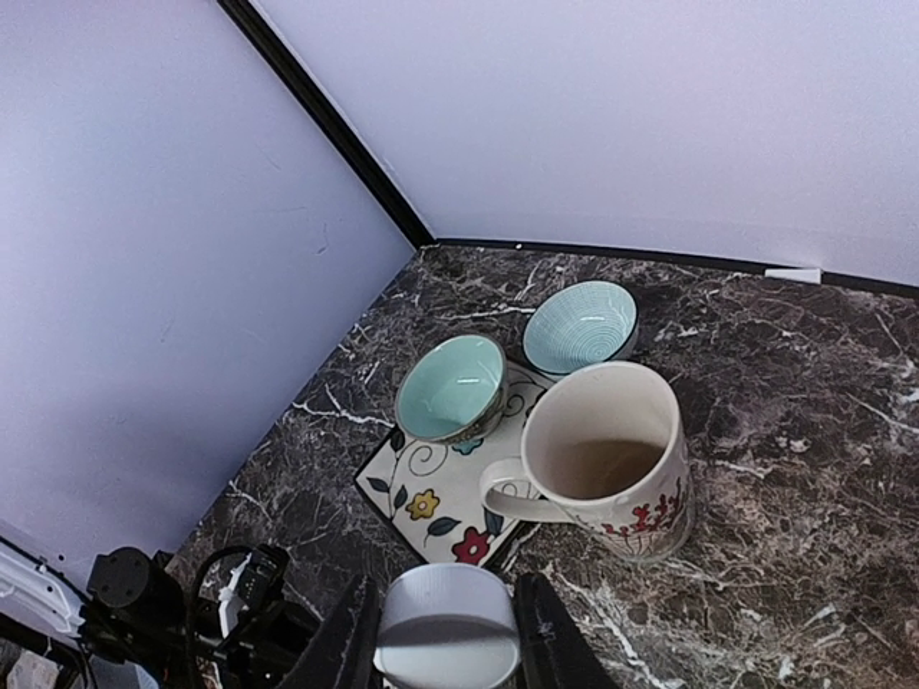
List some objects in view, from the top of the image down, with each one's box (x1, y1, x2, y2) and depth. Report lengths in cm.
1. small white plastic piece: [764, 268, 821, 284]; 39.1 cm
2. light blue bowl: [523, 281, 638, 379]; 46.6 cm
3. light blue bowl: [396, 334, 508, 445]; 49.1 cm
4. white floral mug: [480, 362, 695, 563]; 32.5 cm
5. square floral plate: [355, 362, 553, 566]; 46.5 cm

